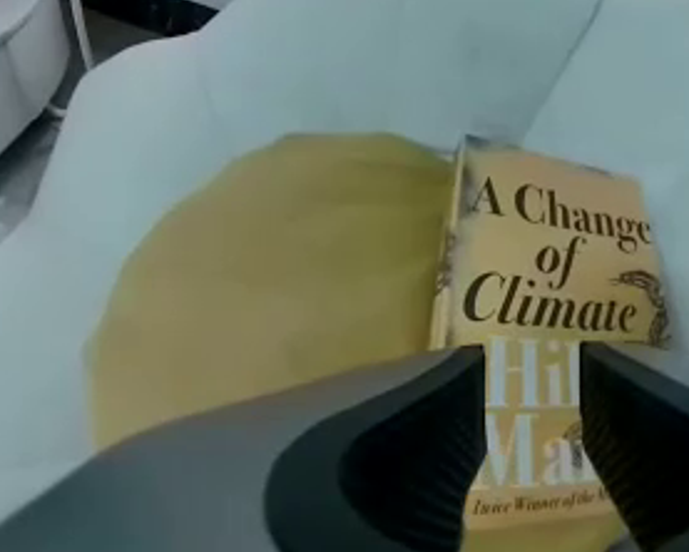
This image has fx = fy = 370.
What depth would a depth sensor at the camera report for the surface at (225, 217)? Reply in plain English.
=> The depth is 27.5cm.
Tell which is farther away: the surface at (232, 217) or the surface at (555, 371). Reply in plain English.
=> It would be the surface at (232, 217).
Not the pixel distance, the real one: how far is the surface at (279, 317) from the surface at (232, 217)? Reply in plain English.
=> Roughly 7.8cm in a straight line.
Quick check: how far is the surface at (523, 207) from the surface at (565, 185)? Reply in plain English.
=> Just about 4.5cm.
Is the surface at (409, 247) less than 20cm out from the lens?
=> no
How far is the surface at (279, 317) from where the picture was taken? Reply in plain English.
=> Somewhere near 24.6cm.
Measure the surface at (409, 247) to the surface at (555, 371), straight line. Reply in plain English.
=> Close to 12.7cm.
